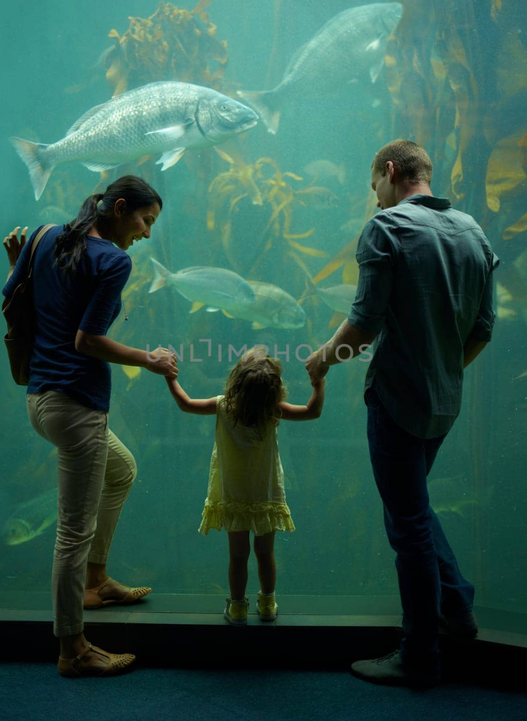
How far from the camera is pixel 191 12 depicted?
4.94 m

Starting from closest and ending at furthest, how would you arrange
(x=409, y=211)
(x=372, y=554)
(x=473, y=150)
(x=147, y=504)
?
(x=409, y=211) < (x=473, y=150) < (x=372, y=554) < (x=147, y=504)

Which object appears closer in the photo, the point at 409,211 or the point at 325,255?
the point at 409,211

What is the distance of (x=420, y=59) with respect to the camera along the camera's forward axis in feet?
15.7

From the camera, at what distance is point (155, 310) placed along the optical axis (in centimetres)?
552

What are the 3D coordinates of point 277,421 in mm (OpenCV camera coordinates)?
(51, 231, 2050)

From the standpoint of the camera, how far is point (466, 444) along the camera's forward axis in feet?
15.5

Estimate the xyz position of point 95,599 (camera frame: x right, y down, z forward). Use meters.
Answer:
(-0.67, 0.95, 2.17)

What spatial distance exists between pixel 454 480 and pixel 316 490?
1426 millimetres

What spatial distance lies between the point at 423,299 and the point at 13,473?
525 centimetres

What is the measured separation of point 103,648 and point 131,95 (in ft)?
9.81

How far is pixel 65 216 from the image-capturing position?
212 inches

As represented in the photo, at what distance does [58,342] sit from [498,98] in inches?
154

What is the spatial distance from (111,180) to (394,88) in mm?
2813

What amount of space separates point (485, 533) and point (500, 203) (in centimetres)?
251

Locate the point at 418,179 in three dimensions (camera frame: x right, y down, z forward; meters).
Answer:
(0.53, -0.62, 1.86)

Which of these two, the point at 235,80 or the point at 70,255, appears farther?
the point at 235,80

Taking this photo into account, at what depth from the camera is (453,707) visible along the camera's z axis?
5.63 ft

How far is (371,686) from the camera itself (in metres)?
1.84

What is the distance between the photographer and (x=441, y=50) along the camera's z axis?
179 inches

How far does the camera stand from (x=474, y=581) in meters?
4.10

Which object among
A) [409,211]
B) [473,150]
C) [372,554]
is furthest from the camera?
[372,554]

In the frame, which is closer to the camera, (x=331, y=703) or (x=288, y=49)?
(x=331, y=703)
